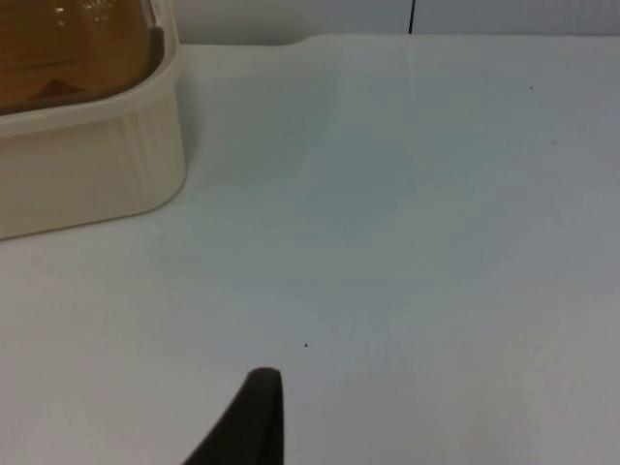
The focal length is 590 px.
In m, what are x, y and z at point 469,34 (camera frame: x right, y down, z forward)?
(0.198, -0.266, 0.735)

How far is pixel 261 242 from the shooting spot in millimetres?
516

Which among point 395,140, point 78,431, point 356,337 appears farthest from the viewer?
point 395,140

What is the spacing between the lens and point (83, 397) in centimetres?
42.2

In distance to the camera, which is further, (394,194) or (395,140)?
(395,140)

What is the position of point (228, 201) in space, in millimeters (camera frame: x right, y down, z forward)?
(-75, -45, 550)

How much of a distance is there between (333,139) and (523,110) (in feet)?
0.680

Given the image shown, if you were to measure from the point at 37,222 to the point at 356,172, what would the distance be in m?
0.289

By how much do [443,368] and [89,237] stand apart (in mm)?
319

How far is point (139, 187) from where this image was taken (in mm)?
509

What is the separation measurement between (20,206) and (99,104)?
0.131 metres

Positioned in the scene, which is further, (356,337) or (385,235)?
(385,235)

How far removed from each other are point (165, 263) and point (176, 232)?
0.119 ft

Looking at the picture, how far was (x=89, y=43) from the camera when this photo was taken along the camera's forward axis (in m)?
0.418

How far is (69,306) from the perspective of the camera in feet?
1.555

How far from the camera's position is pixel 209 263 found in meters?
0.501

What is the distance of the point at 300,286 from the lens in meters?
0.484

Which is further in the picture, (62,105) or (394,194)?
(394,194)

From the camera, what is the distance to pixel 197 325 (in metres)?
0.460

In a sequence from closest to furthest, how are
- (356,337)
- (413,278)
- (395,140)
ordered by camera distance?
(356,337) → (413,278) → (395,140)

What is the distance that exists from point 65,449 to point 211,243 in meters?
0.197

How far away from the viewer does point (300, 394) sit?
421mm

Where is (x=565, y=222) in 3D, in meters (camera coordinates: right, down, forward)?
(0.227, -0.024, 0.527)
